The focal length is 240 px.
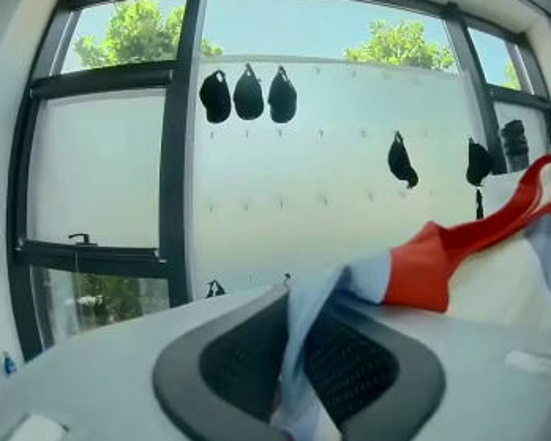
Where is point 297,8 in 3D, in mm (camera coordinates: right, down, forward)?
(111, -1153, 985)

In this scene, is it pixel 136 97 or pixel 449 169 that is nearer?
pixel 136 97

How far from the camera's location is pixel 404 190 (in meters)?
1.05

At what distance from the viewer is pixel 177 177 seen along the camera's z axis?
88.9 centimetres

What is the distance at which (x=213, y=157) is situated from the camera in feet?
3.25

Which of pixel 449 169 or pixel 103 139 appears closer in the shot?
pixel 103 139

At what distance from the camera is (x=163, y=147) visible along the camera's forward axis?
0.88 metres

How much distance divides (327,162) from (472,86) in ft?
3.60

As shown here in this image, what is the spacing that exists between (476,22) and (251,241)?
7.098ft

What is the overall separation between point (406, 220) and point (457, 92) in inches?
34.15

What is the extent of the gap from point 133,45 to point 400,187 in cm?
153.9

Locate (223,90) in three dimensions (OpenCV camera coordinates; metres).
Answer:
(-0.240, -0.564, 0.943)

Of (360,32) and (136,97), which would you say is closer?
(136,97)

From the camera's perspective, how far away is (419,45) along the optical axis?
41.17 inches

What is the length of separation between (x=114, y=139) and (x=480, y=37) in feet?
8.16

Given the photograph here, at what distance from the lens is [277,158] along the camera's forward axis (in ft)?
3.30

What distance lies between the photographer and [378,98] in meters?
1.02

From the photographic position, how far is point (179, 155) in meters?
0.89

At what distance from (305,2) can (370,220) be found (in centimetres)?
125.6

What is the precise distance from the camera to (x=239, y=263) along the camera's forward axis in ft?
3.35

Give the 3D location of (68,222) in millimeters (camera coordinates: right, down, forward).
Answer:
(-936, 51, 918)
